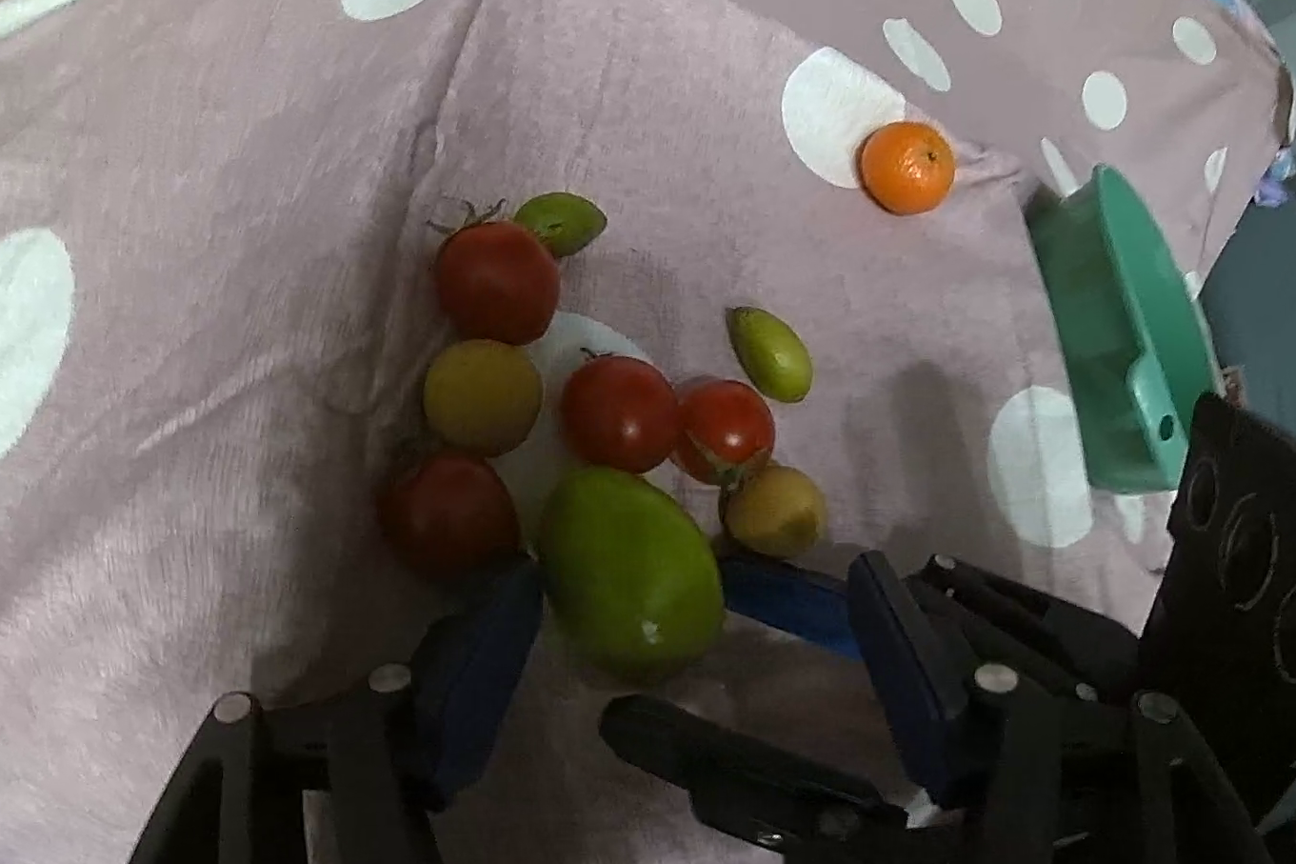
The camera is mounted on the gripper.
Query: Does the orange mandarin near <907, 166> have to move left or right to be centred horizontally in the picture?
Result: left
Query: Moving the orange mandarin near <907, 166> toward the teal scoop near <1122, 326>: is that a move to the left or to the right in this view?
Result: right
Query: in this photo, which way does the teal scoop near <1122, 326> have to slide to end up at the small green fruit near <769, 354>: right or left?
Result: left
Query: With respect to the teal scoop near <1122, 326>, is the red tomatoes near <617, 413> on the right or the left as seen in the photo?
Result: left
Query: To get to the big green mango near <634, 573>, which way along the depth axis does the orange mandarin near <907, 166> move, closer to the camera or farther from it?
Result: closer
Query: For moving the orange mandarin near <907, 166> to the small green fruit near <769, 354>, state the direction in the image: up or down.
Result: down
